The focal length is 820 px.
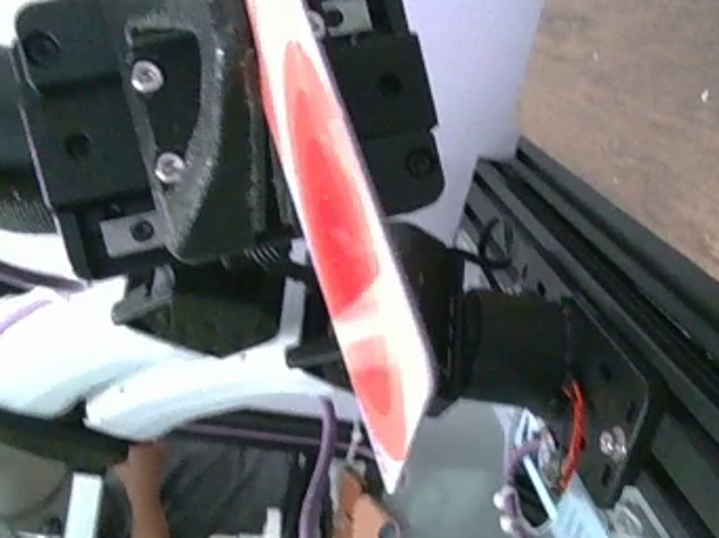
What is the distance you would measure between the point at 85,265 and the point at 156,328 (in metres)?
0.154

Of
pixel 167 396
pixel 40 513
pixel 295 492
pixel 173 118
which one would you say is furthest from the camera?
pixel 295 492

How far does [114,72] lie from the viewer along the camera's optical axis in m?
0.206

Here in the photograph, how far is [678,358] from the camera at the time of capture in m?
0.363

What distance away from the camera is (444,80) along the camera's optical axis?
2.292ft

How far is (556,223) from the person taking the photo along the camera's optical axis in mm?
546

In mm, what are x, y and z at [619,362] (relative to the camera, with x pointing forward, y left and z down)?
(382, -125, 45)

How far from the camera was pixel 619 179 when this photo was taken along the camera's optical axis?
0.444 metres

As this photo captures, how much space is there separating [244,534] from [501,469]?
1.008 meters

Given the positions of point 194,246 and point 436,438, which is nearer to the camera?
point 194,246

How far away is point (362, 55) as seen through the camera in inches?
8.67

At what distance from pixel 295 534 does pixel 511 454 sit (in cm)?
92.4

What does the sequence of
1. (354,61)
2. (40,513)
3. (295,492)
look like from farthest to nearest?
(295,492) → (40,513) → (354,61)

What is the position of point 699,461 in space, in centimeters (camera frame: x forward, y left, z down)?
(32.0, -13.9, 7.8)

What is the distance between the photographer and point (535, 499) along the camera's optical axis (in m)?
0.465

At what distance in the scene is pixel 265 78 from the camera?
0.137 m

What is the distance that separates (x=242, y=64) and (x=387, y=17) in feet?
0.305

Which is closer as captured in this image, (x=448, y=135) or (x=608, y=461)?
(x=608, y=461)

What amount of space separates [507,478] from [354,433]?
0.330 metres

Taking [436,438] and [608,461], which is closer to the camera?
[608,461]

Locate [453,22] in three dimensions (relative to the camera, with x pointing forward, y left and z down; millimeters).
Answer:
(681, -78, -202)

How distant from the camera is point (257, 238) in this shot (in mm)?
199

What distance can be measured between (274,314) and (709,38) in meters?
0.239
